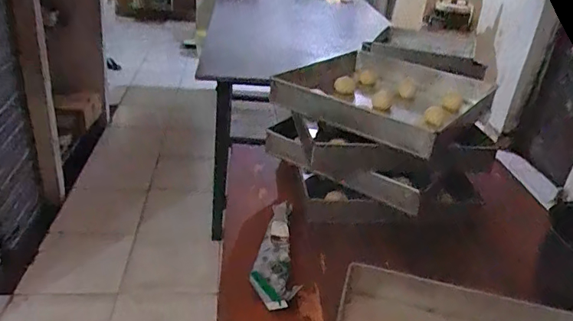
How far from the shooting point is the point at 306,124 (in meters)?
1.139

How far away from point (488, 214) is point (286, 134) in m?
0.506

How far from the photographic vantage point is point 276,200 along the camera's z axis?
43.86 inches

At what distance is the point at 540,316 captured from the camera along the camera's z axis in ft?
2.592

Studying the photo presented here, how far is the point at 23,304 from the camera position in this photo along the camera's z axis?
6.284ft

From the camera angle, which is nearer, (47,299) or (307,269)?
(307,269)

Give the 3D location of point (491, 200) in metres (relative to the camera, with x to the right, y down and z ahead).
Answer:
(0.468, 0.092, 1.085)

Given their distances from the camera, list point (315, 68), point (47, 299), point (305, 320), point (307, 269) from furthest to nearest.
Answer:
point (47, 299), point (315, 68), point (307, 269), point (305, 320)

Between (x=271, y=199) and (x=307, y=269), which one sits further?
(x=271, y=199)

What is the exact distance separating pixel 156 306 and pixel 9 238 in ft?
2.308

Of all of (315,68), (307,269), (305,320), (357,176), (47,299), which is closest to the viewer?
(305,320)

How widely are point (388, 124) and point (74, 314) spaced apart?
1559 mm

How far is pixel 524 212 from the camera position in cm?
108.7

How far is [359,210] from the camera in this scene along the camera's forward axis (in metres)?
1.055

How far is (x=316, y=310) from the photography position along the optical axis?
2.697 ft

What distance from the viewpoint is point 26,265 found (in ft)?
6.724

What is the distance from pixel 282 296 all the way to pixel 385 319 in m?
0.179

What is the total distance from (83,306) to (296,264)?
4.365ft

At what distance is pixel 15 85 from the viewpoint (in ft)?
6.886

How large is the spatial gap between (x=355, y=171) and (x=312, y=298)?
12.90 inches

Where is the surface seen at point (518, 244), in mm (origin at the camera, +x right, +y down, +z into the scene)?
(543, 196, 1111)

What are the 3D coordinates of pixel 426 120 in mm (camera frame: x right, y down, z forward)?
(315, -91, 1072)

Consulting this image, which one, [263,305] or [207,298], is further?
[207,298]
